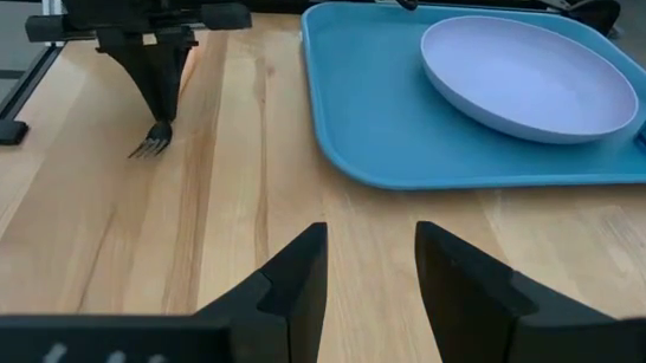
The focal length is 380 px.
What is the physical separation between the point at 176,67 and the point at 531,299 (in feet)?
1.075

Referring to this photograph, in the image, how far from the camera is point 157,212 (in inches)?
11.59

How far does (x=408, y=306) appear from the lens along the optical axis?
26.1 cm

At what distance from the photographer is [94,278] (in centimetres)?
25.5

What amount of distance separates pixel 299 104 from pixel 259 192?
0.123 metres

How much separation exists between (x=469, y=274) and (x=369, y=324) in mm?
196

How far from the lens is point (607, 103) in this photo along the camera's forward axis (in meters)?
0.413

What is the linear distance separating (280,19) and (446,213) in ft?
1.172

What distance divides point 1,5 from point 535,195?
0.664m

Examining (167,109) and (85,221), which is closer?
(85,221)

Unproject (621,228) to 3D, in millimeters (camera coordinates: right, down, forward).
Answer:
(261, 41, 322)

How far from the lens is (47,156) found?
320 mm

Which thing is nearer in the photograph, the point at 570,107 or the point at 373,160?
the point at 373,160

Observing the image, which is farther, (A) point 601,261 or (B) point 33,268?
(A) point 601,261

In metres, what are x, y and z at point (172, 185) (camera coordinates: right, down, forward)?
(-0.123, 0.003, 0.313)

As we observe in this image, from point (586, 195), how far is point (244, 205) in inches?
12.22

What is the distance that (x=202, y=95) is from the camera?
39.2 cm

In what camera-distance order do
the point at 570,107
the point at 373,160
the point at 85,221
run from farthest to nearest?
the point at 570,107 → the point at 373,160 → the point at 85,221

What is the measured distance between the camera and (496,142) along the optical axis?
0.381 meters

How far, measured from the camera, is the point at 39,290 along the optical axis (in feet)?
0.811

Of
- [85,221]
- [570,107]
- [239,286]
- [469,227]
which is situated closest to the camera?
[239,286]

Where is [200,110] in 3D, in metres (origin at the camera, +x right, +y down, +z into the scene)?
(-0.121, -0.070, 0.377)

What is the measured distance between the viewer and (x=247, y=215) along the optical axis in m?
0.299
